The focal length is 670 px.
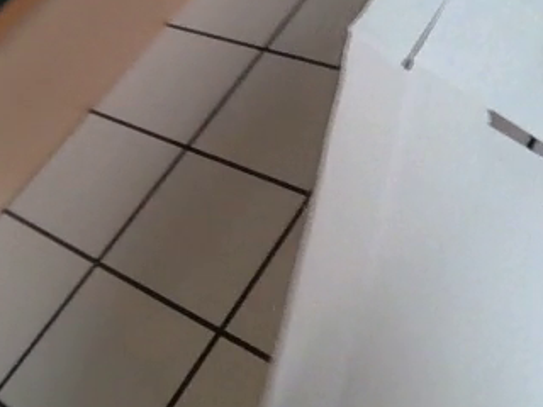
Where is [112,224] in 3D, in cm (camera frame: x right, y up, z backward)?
(-10.5, -1.4, -43.6)

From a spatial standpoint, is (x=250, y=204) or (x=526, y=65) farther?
(x=250, y=204)

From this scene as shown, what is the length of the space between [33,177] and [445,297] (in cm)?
36.6

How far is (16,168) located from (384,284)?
1.188 feet

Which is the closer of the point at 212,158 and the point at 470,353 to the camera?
the point at 470,353

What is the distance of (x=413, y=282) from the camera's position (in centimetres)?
18.1

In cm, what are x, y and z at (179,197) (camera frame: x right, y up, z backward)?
(-6.1, 0.4, -43.6)

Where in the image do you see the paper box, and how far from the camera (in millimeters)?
(475, 328), 202 millimeters

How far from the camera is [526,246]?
0.221 m

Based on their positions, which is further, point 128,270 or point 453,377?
point 128,270

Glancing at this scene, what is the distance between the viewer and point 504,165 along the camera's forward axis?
213 mm

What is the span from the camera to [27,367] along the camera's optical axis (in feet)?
1.278

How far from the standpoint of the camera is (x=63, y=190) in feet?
1.522

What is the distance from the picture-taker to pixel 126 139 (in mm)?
478

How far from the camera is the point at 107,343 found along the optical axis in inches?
15.22

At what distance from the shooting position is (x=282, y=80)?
474 millimetres

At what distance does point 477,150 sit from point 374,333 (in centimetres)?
6.8

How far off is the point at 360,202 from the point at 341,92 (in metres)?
0.027
